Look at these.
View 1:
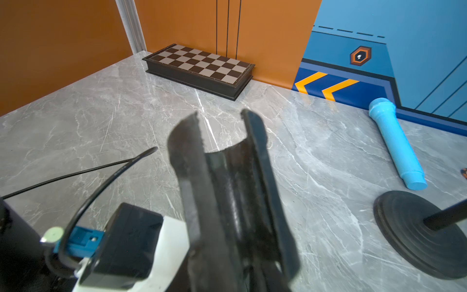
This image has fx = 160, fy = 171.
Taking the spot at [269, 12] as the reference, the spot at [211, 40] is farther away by 4.3 inches.
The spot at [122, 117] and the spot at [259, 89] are 14.7 inches apart.
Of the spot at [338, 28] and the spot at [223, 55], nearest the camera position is the spot at [338, 28].
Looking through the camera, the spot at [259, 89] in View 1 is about 19.6 inches away.
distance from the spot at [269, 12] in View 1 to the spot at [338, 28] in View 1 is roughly 7.1 inches
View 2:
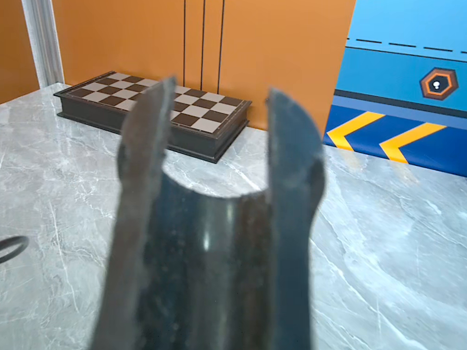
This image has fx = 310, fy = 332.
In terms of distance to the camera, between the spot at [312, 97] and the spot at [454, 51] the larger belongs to the spot at [312, 97].
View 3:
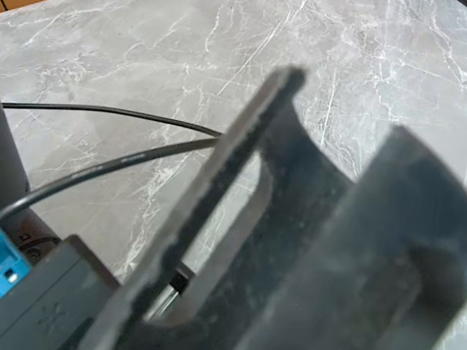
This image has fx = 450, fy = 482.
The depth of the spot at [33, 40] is 19.8 inches.
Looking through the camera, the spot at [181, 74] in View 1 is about 18.8 inches away.
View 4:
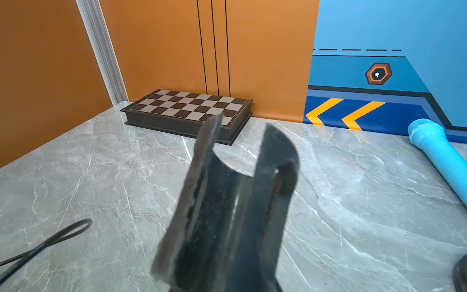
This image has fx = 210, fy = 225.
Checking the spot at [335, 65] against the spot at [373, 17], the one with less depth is the spot at [373, 17].
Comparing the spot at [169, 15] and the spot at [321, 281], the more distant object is the spot at [169, 15].
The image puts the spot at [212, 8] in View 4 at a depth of 19.2 inches.
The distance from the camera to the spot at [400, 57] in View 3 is 15.5 inches.
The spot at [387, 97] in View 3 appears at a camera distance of 14.4 inches.
